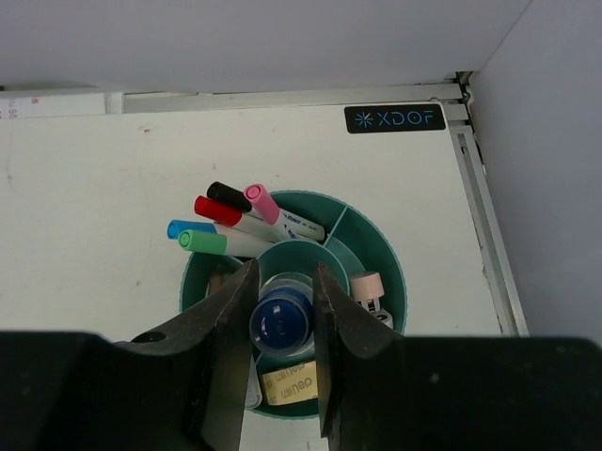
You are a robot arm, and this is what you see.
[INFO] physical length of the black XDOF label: 110 millimeters.
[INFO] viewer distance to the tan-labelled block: 199 millimeters.
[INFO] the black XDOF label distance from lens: 403 millimeters.
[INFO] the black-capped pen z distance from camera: 229 millimeters.
